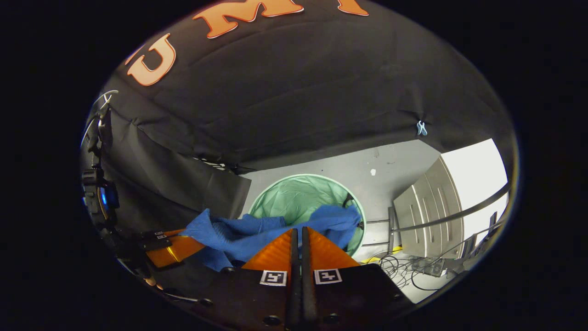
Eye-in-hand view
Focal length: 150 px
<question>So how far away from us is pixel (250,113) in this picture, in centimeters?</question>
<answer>It's roughly 66.6 centimeters from the lens.</answer>
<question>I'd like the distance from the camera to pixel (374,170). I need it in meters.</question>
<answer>I'd say 0.993 meters.</answer>
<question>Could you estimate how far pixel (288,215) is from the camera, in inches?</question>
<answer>Close to 28.4 inches.</answer>
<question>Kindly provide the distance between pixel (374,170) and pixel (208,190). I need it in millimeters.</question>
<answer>I'd say 1327 millimeters.</answer>
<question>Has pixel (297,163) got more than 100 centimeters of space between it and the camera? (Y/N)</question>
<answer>Y</answer>
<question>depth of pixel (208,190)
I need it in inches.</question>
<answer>Close to 41.3 inches.</answer>
